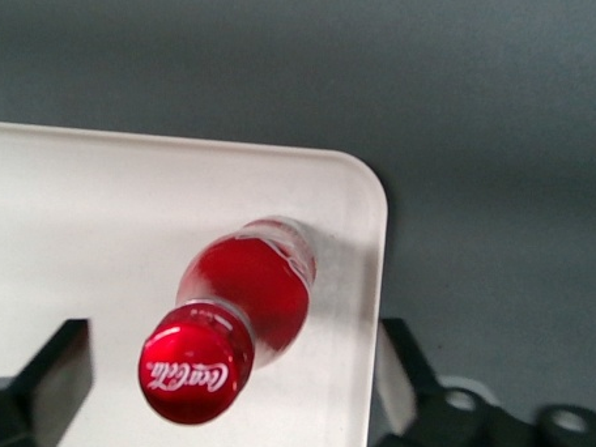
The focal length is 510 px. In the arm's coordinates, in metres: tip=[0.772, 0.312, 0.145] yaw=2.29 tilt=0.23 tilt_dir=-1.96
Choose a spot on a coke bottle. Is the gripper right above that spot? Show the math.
Coke bottle: at (238, 314)
Where the gripper would land: (229, 330)
Offset right in the image ~ 0.004 m
Offset up in the image ~ 0.007 m
Image right, in the arm's axes = (cos(yaw), sin(yaw)) = (cos(2.29), sin(2.29)) = (-0.659, 0.752)
Image up, in the arm's axes = (-sin(yaw), cos(yaw)) = (-0.752, -0.659)
Move = offset right * image right + offset up * image up = 0.004 * (-0.659, 0.752) + 0.007 * (-0.752, -0.659) = (-0.008, -0.002) m
New position = tip + move = (0.772, 0.312) + (-0.008, -0.002) = (0.764, 0.310) m
Distance to move = sqrt((-0.008)**2 + (-0.002)**2) = 0.008 m
Lined up (within 0.02 m)? 0.008 < 0.02, so yes
